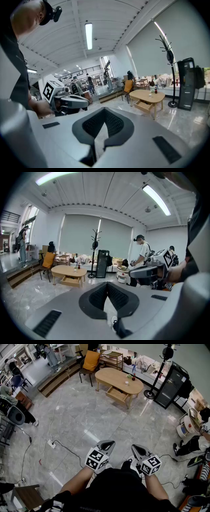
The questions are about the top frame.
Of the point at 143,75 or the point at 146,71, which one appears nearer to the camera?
the point at 146,71

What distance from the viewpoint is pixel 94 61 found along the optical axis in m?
4.341

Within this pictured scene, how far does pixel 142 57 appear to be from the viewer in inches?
68.06

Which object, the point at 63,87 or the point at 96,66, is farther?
the point at 96,66

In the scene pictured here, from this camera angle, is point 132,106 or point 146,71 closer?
point 132,106

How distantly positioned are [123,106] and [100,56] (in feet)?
10.144

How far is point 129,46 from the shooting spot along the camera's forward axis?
6.866 feet

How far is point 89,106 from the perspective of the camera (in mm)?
2469

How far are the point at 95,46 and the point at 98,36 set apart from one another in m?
0.676

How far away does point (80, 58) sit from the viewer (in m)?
2.724

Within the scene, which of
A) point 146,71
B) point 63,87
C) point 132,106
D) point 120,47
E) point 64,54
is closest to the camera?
point 63,87

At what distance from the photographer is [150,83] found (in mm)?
1566

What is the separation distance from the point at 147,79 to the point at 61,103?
3074mm

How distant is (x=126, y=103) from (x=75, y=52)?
3369 mm

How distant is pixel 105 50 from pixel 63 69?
3006 mm

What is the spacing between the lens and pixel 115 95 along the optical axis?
2805mm

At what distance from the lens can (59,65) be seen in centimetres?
244.3

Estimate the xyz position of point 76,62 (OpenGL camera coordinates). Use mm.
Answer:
(-1717, 1279, -2688)

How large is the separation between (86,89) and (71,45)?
8.950ft

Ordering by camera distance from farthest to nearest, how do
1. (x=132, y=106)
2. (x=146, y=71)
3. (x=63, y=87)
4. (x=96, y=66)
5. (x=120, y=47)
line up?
(x=96, y=66) → (x=120, y=47) → (x=146, y=71) → (x=132, y=106) → (x=63, y=87)

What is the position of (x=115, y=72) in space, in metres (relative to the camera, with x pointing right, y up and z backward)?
(0.892, 0.951, -4.294)

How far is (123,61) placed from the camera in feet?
8.990

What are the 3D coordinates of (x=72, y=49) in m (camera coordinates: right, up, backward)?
(-1.531, 1.610, -1.889)
